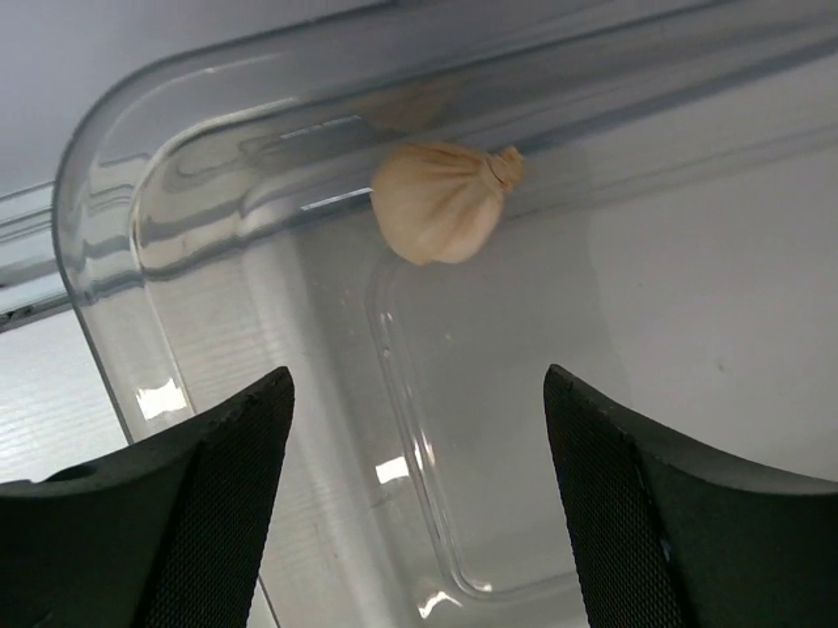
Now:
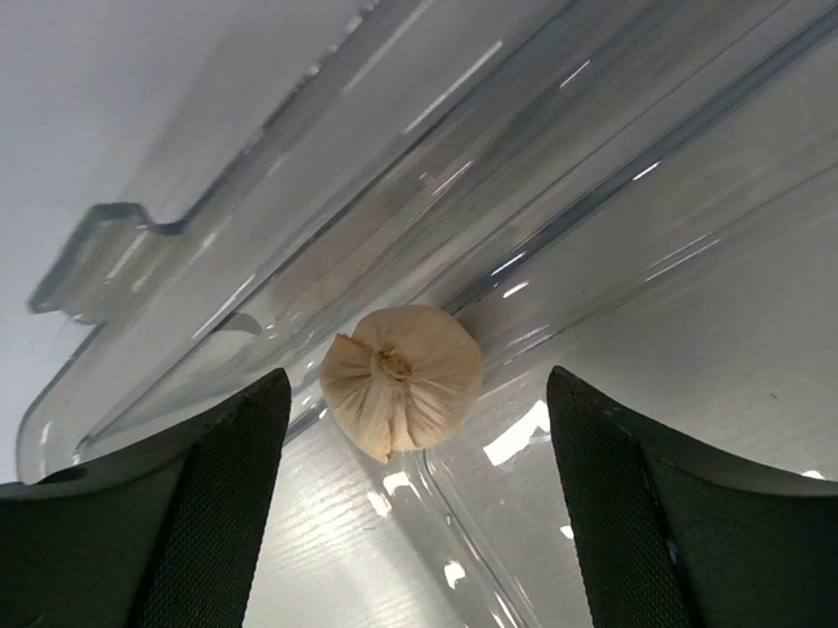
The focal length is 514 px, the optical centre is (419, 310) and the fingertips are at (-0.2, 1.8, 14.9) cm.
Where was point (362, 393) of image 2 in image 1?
[453, 189]
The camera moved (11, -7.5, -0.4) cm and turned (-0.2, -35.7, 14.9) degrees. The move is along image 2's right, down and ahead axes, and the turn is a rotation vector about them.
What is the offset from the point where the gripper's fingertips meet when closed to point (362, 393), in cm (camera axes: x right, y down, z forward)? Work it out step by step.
In image 1: (453, 189)
Lens distortion: small
With the camera's turn undone = (453, 189) rotated by (0.2, 35.7, -14.9) degrees = (789, 99)
Disparity in x = 789 - 362 = 427 px
Pixels from centre = 789 - 419 = 370 px
Depth = (focal length * move right - pixels from centre * move ahead) / disparity = (514 * 11 - 370 * (-0.4)) / 427 = (5654 - (-148)) / 427 = 5802 / 427 = 13.6 cm
Right of the camera = (x - centre x) * depth / focal length = (362 - 419) * 13.6 / 514 = -1.5 cm
Down from the camera = (y - centre y) * depth / focal length = (393 - 310) * 13.6 / 514 = 2.2 cm
From the fingertips = (right, down, depth) - fingertips = (-1.5, 2.2, 13.6) - (-0.2, 1.8, 14.9) = (-1.3, 0.4, -1.3) cm
Between the fingers? yes
